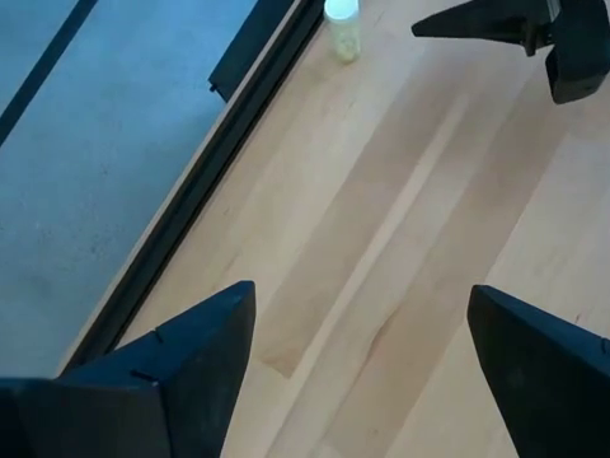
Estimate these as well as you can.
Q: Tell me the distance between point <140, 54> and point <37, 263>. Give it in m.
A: 0.77 m
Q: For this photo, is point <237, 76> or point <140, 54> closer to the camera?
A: point <237, 76>
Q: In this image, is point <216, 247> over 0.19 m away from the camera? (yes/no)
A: yes
